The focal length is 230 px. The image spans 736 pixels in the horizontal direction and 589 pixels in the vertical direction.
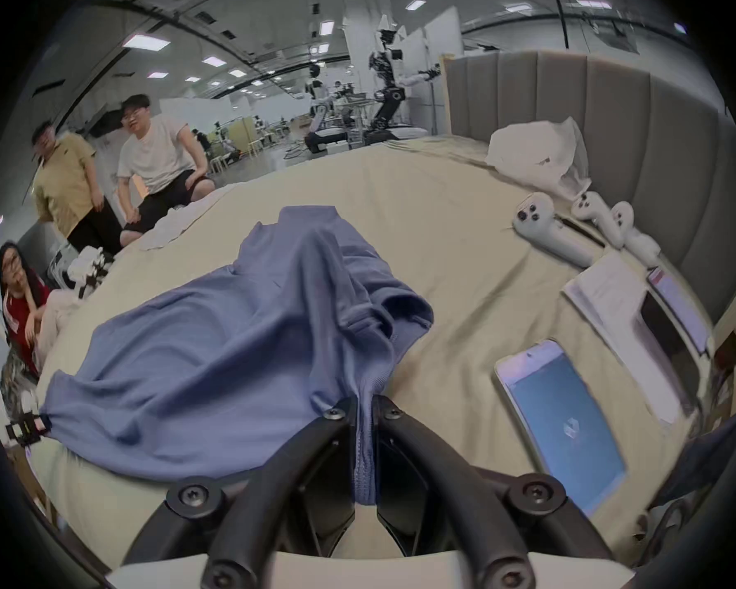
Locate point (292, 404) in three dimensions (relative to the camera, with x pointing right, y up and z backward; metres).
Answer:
(-0.055, -0.080, -0.153)

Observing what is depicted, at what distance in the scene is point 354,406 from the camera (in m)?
0.092

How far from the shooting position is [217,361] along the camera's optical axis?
16.0 centimetres

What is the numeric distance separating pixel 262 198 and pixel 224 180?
14.652ft

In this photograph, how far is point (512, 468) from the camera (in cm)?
10.9

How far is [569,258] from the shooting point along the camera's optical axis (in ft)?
0.744

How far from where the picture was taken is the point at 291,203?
0.473 m

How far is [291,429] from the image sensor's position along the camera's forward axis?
141mm

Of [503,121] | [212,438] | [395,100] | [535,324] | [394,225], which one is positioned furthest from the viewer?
[395,100]

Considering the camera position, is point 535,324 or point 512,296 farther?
point 512,296

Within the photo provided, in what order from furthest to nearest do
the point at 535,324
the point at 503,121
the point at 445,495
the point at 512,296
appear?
1. the point at 503,121
2. the point at 512,296
3. the point at 535,324
4. the point at 445,495

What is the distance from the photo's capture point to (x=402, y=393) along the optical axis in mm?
166

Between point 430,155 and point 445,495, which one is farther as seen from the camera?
point 430,155

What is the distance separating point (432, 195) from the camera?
38.7 cm

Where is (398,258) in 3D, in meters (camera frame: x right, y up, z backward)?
(0.037, 0.043, -0.276)

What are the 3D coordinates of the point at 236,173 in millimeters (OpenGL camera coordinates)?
(-2626, 2415, -3817)

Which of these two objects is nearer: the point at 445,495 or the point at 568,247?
the point at 445,495

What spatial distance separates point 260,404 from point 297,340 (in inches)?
2.34

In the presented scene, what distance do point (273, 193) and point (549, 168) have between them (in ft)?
2.166

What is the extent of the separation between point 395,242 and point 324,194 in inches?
10.16

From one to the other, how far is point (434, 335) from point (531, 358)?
88 millimetres

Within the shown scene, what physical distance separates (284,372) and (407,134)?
8.469ft

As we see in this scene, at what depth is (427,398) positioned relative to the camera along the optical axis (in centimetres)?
15.9
